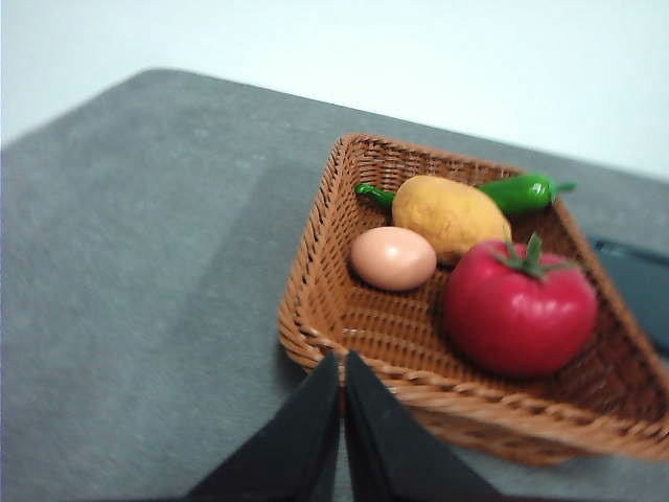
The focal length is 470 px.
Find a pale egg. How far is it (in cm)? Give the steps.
Location: (393, 259)
Edge pixels: (349, 259), (437, 259)
Span in the image = 437 − 349 = 88 px
True span ≈ 6.0 cm
Distance = focal length × true span / span in the image = 470 × 6.0 / 88 = 32.0 cm
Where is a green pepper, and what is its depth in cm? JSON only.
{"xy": [521, 192], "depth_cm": 38.4}
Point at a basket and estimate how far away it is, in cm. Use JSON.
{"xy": [344, 324], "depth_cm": 29.2}
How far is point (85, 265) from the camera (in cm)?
30.1
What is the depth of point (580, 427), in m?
0.200
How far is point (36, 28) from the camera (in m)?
0.653
